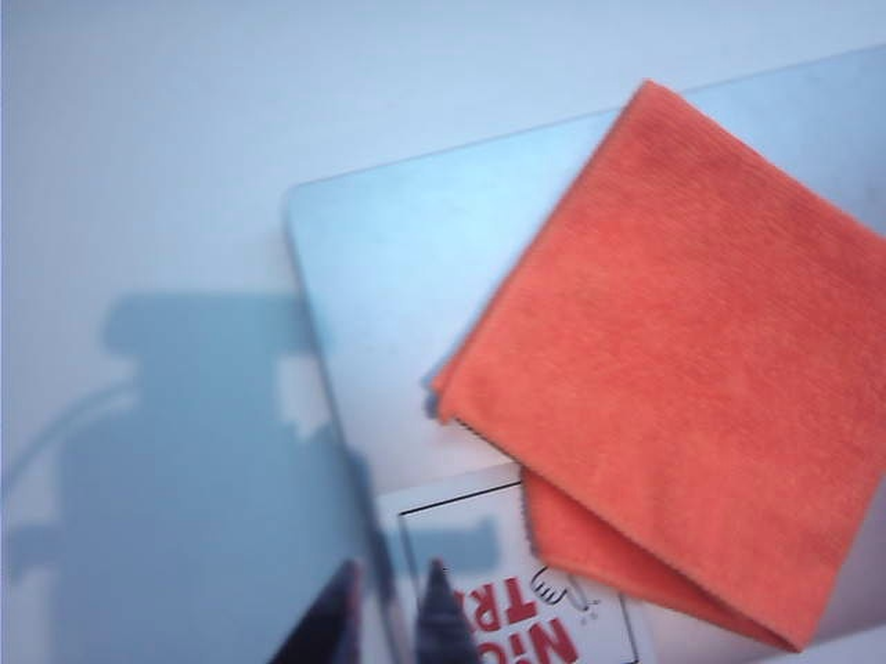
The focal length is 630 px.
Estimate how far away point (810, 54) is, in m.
0.295
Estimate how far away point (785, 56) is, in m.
0.295
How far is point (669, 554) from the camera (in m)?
0.224
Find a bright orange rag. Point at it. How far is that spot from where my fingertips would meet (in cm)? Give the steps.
Where the fingertips would meet: at (393, 585), depth ≈ 9.5 cm
Bright orange rag: at (674, 360), depth ≈ 24.0 cm
Forward = object depth - fingertip depth = 24.0 - 9.5 = 14.5 cm
Right of the fingertips ≈ 9.3 cm
Down from the fingertips ≈ -2.8 cm
Total distance = √(forward² + right² + down²) = √(14.5² + 9.3² + (-2.8)²) = 17.5 cm
